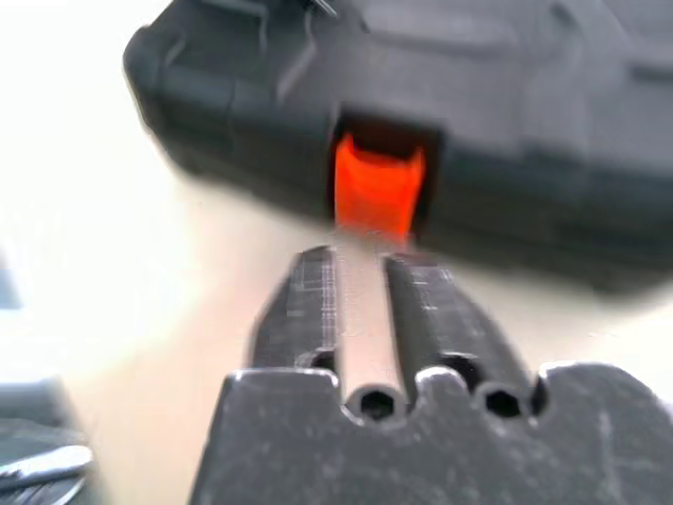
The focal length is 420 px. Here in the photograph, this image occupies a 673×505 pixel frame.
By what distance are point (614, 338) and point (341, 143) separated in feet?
0.409

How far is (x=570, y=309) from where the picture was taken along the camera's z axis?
0.523 feet

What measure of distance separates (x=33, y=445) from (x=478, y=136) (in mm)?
168

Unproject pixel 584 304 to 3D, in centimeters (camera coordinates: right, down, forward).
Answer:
(9.7, 2.1, 16.1)

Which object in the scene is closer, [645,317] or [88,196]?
[645,317]

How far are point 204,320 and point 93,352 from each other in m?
0.043

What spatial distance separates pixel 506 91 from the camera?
0.433 feet

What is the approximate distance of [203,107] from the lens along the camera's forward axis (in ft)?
0.497

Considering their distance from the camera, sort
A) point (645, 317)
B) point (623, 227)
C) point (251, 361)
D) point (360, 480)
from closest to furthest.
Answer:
point (360, 480) < point (251, 361) < point (623, 227) < point (645, 317)

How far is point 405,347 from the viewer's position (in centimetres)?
7.5

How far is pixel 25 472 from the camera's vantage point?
12.4 cm

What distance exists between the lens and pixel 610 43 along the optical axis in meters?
0.142

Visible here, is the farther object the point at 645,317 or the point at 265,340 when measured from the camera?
the point at 645,317

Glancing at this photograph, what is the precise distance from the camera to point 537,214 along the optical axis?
12.4cm

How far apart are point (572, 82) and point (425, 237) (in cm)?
6.8

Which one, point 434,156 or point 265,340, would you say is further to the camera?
point 434,156

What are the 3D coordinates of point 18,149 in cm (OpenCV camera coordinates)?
(-16.6, -5.3, 21.8)

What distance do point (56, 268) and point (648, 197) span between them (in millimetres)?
216

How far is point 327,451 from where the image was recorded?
47mm

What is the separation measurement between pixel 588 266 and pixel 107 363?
17.2 centimetres

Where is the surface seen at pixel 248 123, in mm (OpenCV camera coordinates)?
(-29, -44, 147)

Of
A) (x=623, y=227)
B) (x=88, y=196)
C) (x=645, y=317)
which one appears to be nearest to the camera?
(x=623, y=227)

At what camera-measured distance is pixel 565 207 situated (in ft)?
0.393
